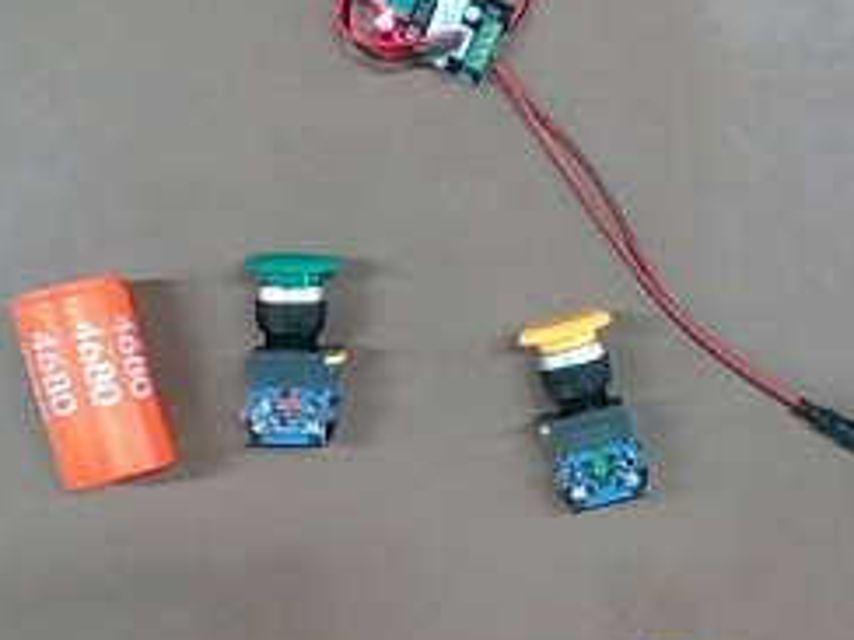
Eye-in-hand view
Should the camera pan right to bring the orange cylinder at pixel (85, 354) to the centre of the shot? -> no
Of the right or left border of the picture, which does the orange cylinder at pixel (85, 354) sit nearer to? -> left
